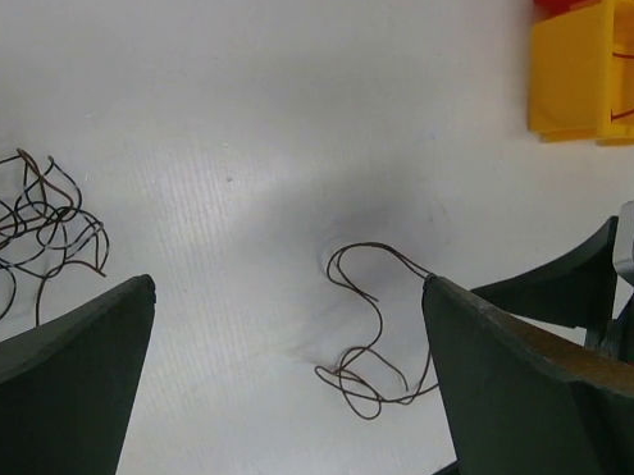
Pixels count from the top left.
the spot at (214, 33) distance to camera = 33.4 centimeters
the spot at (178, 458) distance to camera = 34.9 centimeters
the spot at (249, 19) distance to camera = 34.4 centimeters
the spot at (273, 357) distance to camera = 37.8 centimeters
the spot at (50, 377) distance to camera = 8.4 centimeters
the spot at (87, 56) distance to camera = 29.7 centimeters
